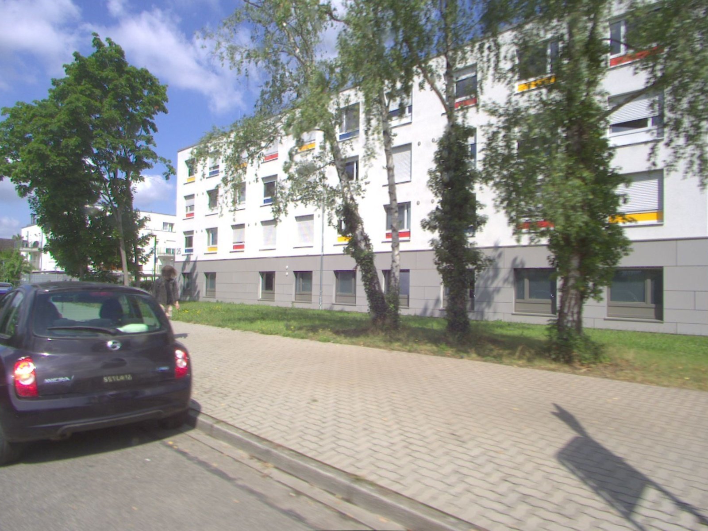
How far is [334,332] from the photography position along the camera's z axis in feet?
38.7

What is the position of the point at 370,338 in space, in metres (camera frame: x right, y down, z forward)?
(0.41, 1.73, 10.63)

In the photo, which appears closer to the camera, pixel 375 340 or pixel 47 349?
pixel 47 349

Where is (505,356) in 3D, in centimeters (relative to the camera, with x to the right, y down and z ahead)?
(286, 164, 811)

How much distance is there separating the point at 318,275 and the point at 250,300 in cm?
670

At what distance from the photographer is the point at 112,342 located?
3992mm

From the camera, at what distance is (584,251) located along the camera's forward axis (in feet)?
24.1

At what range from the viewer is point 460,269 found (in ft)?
32.0

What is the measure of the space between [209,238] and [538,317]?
2514cm

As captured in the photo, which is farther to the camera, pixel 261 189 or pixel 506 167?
pixel 261 189

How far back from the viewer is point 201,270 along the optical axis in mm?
33739

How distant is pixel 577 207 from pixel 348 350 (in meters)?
4.95

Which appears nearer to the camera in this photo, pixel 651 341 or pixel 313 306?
pixel 651 341

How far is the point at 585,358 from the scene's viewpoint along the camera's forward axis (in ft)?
24.5

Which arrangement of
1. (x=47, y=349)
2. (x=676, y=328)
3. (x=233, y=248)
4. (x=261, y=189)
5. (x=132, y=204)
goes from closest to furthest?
(x=47, y=349) → (x=676, y=328) → (x=132, y=204) → (x=261, y=189) → (x=233, y=248)

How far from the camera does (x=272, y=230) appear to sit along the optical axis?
1126 inches

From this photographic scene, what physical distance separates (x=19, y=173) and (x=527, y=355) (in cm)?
2759

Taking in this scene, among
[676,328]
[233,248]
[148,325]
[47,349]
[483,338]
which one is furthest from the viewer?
[233,248]

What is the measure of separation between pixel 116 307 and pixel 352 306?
61.2 feet

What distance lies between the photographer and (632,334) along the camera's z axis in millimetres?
13418

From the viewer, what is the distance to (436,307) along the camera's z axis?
20.1 m

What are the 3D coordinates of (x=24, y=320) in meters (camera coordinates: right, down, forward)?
(-2.94, 0.48, 3.90)

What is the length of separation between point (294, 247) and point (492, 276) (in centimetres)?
1285
